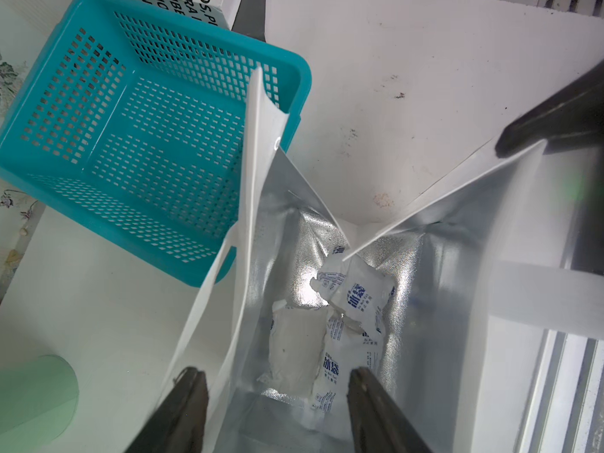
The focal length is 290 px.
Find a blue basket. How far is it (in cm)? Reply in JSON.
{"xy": [117, 143], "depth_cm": 46.1}
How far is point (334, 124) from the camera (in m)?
0.415
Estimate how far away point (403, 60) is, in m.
0.417
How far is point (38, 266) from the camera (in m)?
0.447
